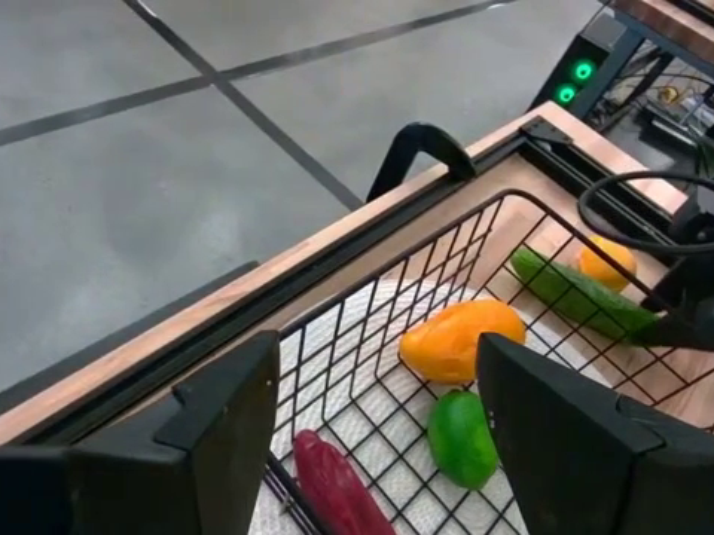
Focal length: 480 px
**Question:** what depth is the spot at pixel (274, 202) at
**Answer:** 1.61 m

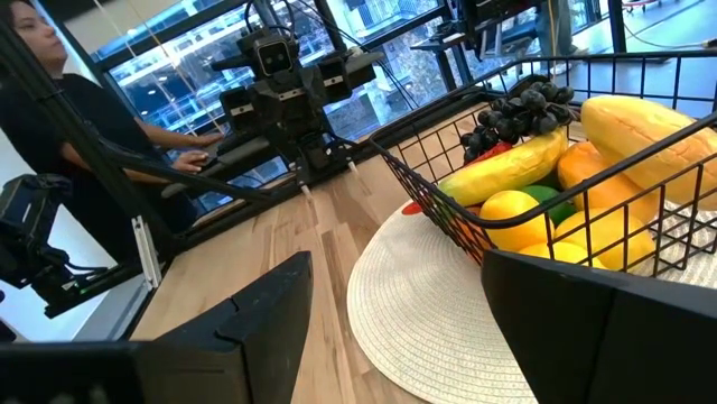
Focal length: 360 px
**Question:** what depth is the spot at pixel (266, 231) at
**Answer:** 0.65 m

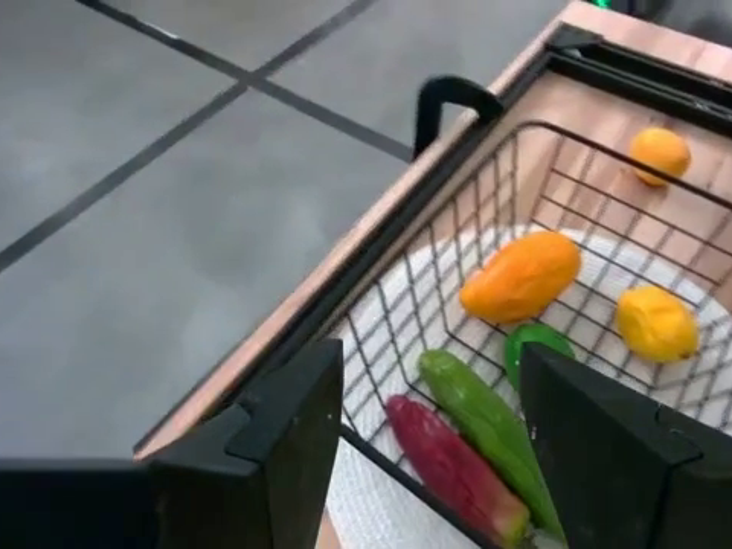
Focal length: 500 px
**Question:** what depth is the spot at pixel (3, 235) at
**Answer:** 1.63 m

